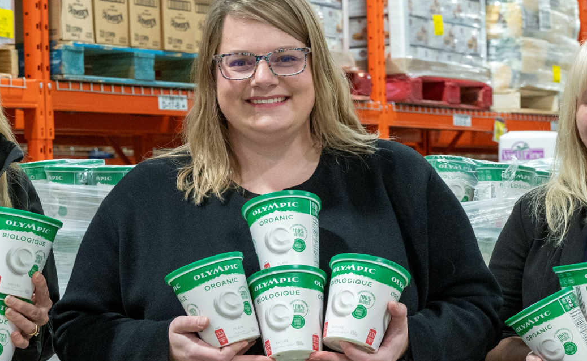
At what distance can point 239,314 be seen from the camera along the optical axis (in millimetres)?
1777

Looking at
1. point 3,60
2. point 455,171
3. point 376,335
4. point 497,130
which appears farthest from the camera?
point 497,130

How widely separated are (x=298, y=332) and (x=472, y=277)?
40cm

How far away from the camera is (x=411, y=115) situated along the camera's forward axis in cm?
651

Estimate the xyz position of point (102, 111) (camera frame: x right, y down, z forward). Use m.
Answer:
(-0.89, -0.32, 5.03)

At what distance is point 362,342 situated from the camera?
5.84 ft

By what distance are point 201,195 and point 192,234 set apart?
76 millimetres

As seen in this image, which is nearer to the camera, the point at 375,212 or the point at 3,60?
the point at 375,212

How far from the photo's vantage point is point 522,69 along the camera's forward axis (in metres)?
6.97

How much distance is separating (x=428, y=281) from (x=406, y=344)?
0.18 metres

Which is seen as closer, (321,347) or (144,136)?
(321,347)

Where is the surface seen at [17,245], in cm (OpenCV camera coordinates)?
(-53, 12, 206)

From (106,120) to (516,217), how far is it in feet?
11.2

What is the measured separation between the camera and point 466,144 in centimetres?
938

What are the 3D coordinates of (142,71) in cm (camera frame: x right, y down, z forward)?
(-71, -51, 505)

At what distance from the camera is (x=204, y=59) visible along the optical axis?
6.61ft

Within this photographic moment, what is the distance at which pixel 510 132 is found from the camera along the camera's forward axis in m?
5.14

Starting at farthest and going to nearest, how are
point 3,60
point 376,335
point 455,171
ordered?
1. point 3,60
2. point 455,171
3. point 376,335

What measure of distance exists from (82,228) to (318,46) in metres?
1.60

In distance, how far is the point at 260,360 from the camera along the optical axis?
1734 mm

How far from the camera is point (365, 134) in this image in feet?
6.85

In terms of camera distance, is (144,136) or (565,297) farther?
(144,136)

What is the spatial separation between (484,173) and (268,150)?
6.27ft
